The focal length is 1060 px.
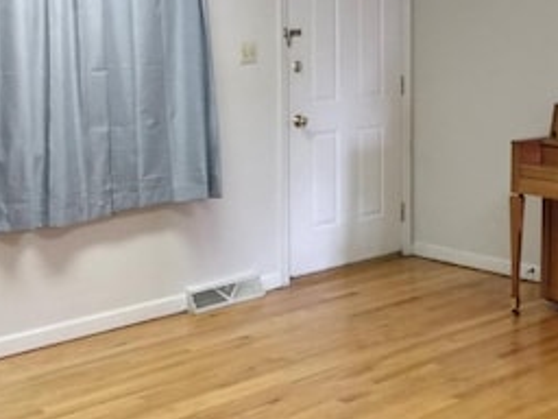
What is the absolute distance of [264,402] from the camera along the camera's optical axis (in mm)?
3857

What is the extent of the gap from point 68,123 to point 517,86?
2.30 metres

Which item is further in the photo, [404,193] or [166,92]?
[404,193]

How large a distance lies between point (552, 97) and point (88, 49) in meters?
2.28

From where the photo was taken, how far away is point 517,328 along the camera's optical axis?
4630mm

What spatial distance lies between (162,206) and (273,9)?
3.66 feet

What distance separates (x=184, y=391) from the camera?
157 inches

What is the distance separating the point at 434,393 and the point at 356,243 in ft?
6.37

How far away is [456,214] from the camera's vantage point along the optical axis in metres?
5.73

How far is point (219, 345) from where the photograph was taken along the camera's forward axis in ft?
14.7

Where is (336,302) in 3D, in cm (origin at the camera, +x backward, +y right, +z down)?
(-508, 28, 44)

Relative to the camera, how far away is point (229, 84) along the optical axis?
5001 millimetres

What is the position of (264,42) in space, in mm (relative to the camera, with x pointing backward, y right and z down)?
(-5108, -69, -814)

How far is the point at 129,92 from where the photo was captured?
14.8ft

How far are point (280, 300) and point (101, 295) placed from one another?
35.2 inches

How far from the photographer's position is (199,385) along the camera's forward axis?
4049 millimetres

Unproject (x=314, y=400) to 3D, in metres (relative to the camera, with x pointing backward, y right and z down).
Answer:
(-3.85, 0.13, 0.68)

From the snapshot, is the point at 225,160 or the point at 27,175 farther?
the point at 225,160

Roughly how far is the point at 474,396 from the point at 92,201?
1765mm

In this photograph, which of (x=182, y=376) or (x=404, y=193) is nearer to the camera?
(x=182, y=376)

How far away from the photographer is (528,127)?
5280mm
